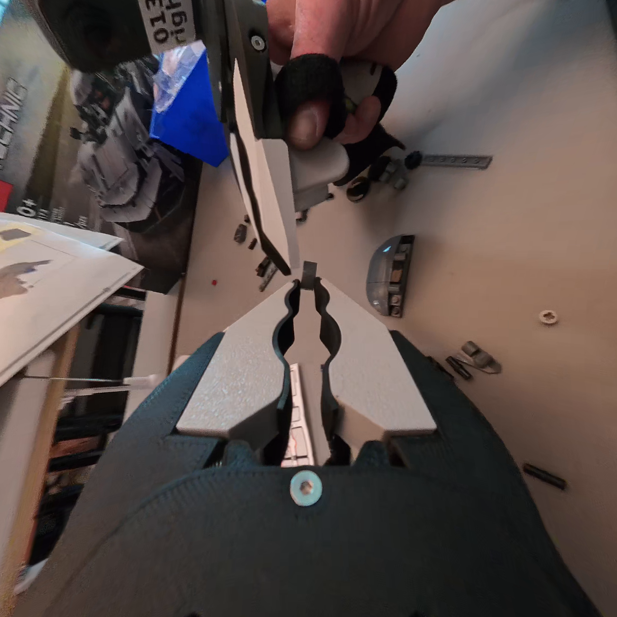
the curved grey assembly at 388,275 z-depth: 197 millimetres
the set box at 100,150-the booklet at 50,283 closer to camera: the booklet
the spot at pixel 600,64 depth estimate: 149 millimetres
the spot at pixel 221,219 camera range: 411 millimetres
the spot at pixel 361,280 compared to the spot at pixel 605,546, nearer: the spot at pixel 605,546
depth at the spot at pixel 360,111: 169 millimetres
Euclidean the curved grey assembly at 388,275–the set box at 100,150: 456 millimetres
